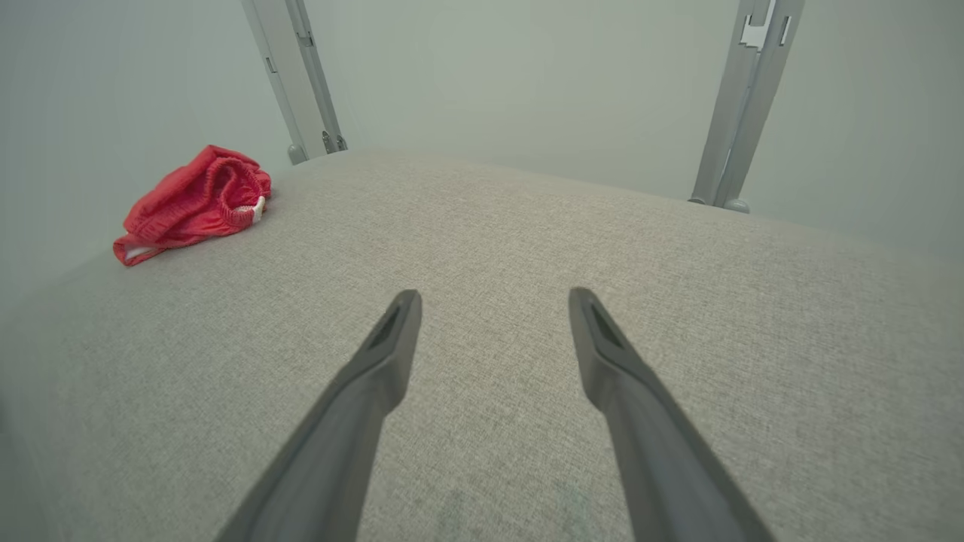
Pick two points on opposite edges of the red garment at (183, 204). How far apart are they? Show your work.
Actual size ≈ 7.4 cm
Endpoints: (164, 177), (209, 239)
Size in the image = √((209 − 164)² + (239 − 177)²) = 77 px
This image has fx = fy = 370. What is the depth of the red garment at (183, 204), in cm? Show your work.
Distance from the camera = focal length × actual size / size in the image = 370 × 7.4 / 77 = 35.6 cm
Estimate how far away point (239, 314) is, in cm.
27.4
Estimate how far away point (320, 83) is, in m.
1.035
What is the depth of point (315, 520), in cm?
5.4
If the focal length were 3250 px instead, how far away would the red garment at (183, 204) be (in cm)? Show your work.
Distance from the camera = focal length × actual size / size in the image = 3250 × 7.4 / 77 = 312.3 cm
